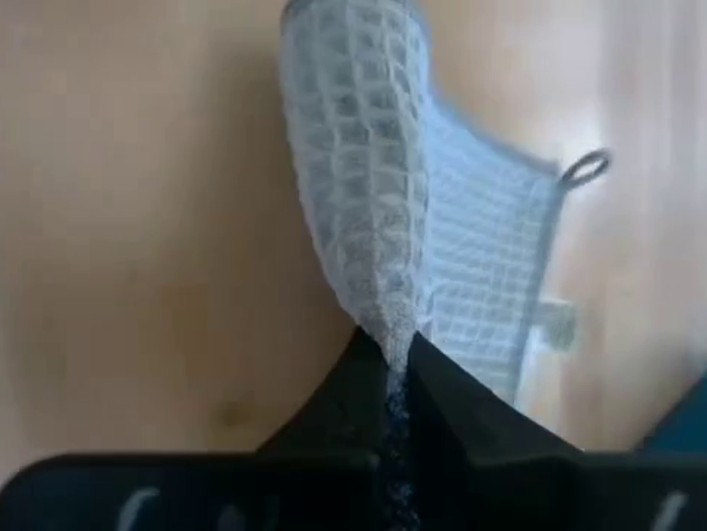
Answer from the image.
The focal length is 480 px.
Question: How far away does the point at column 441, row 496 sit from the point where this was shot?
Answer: About 6.7 cm

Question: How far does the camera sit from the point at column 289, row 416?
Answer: About 15.5 cm

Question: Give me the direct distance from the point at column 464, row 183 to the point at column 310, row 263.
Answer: About 7.4 cm

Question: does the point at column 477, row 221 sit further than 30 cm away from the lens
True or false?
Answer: False

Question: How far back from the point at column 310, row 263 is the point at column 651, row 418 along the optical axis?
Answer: About 18.1 cm

